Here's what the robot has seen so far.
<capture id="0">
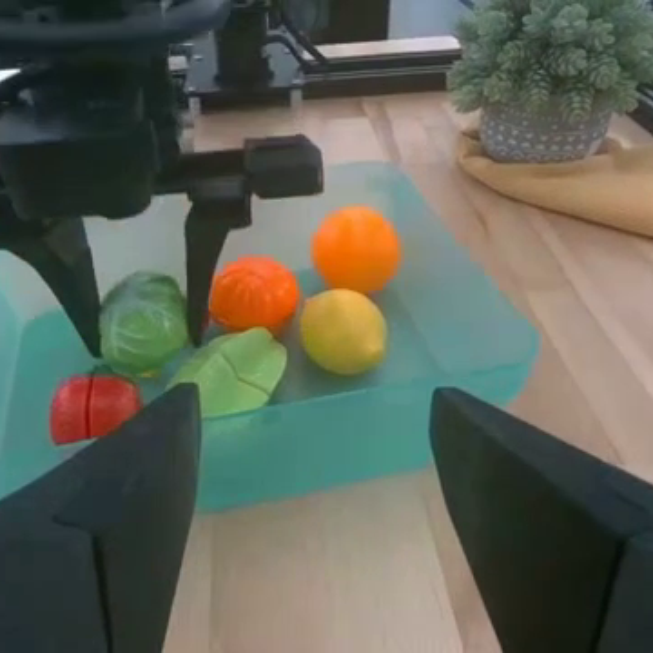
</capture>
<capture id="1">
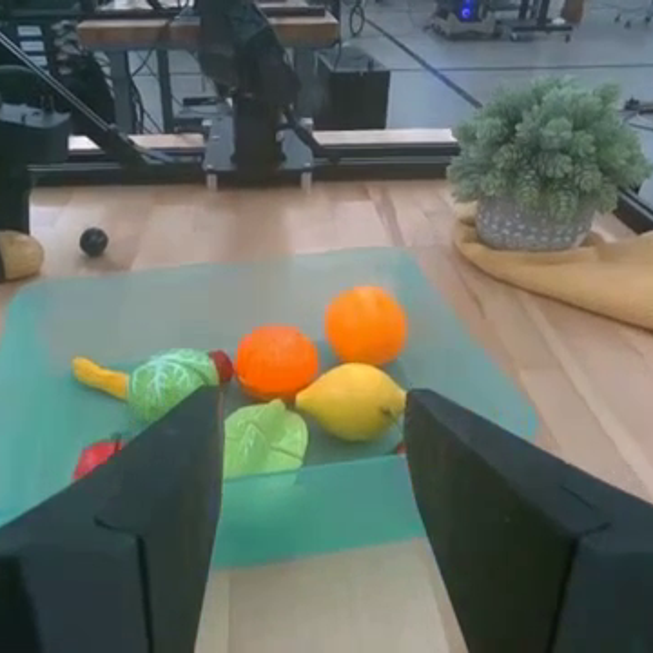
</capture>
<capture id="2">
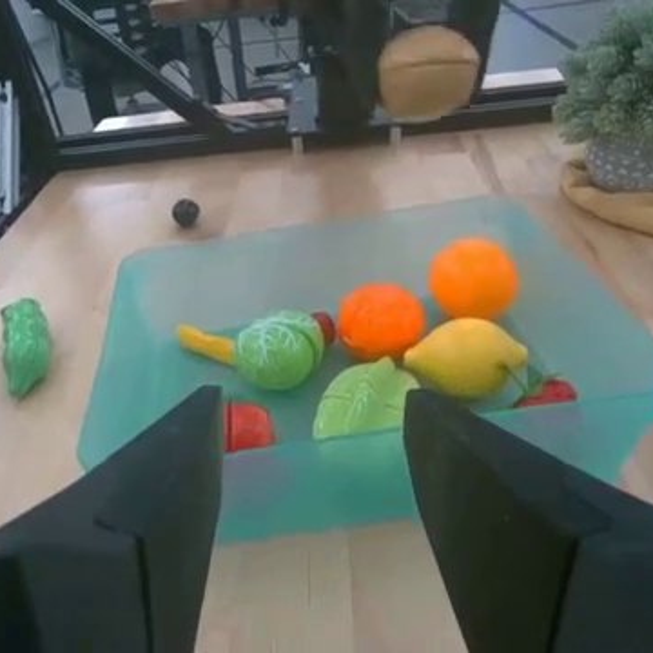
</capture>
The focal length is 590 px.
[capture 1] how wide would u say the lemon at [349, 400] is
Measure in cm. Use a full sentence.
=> The lemon at [349, 400] has a width of 4.7 centimeters.
